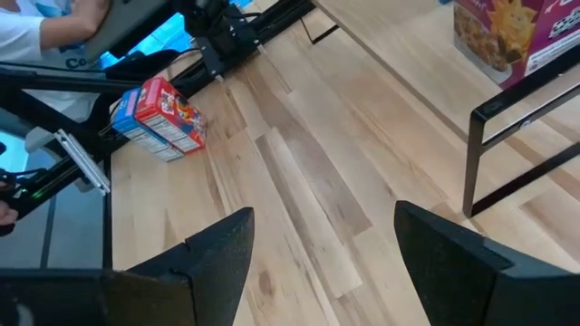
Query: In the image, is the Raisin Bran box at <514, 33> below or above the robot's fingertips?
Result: The Raisin Bran box at <514, 33> appears above the robot's fingertips in the image.
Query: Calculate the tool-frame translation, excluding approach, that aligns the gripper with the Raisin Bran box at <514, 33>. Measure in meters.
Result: Shift 0.113 meters right and 0.067 meters up.
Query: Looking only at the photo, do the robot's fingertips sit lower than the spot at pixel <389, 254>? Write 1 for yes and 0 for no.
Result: 0.
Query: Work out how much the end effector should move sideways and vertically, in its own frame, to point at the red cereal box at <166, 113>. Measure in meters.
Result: Move the gripper 0.219 meters left and 0.034 meters down.
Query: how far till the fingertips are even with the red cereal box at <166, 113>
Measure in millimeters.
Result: About 369 millimeters along the axis.
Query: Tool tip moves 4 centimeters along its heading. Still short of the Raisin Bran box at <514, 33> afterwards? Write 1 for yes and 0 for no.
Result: 1
